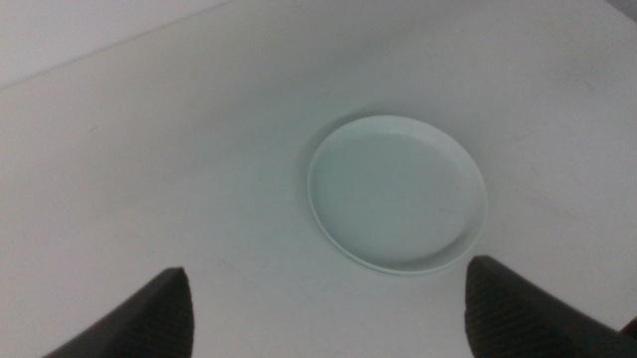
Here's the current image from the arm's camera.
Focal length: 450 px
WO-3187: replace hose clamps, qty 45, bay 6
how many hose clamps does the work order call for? 45 clamps
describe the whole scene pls The view looks down at a mostly bare, pale surface with a single shallow round dish just right of centre. Two dark, blurry gripper fingers reach in from the bottom edge. The lighting is dim and the top right corner is darker.
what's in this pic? A round, pale, shallow dish sits on a plain light surface, with two dark gripper fingers at the bottom edge.
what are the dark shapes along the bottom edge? Gripper fingers
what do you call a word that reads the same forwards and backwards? It's called a palindrome.
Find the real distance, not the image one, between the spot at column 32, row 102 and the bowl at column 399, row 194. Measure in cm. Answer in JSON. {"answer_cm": 46.1}
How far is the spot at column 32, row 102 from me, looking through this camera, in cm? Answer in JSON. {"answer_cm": 55.8}
